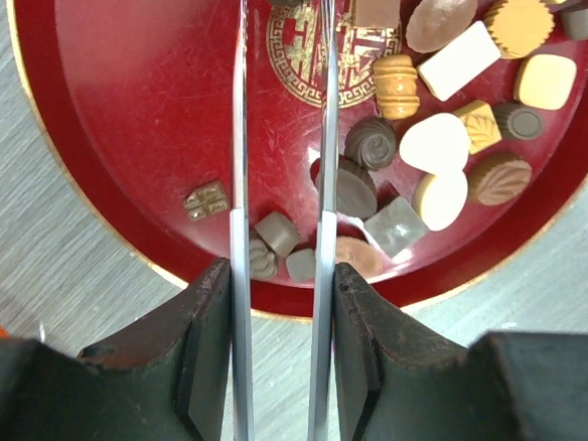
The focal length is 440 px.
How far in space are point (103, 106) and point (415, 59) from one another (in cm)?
16.5

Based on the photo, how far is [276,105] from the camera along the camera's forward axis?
9.12 inches

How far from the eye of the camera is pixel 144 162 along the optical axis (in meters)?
0.237

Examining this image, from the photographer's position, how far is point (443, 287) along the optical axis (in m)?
0.246

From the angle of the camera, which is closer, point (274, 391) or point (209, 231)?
point (209, 231)

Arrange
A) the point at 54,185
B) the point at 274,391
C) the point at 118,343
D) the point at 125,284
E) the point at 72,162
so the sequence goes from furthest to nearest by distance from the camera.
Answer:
the point at 274,391, the point at 125,284, the point at 54,185, the point at 72,162, the point at 118,343

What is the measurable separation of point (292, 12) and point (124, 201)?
5.24 inches

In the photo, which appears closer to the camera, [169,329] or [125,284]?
[169,329]

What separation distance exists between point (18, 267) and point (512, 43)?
11.63 inches

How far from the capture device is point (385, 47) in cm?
22.3

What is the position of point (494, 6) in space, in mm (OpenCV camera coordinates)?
(98, -104, 211)

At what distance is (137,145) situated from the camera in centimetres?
23.4

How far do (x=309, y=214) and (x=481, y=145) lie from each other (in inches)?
3.87

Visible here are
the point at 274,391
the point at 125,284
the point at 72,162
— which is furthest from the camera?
the point at 274,391

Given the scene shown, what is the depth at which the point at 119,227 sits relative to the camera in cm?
22.5

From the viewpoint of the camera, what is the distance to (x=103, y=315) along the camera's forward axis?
0.265 metres

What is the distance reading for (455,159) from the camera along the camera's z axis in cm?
22.4

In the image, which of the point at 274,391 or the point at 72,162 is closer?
the point at 72,162

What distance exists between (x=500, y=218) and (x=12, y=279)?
0.953ft

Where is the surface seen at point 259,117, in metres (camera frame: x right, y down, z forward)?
(-0.019, -0.055, 0.233)

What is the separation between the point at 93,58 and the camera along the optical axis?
0.220 metres

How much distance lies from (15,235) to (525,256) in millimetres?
305

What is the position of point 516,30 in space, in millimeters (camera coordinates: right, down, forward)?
(107, -92, 209)
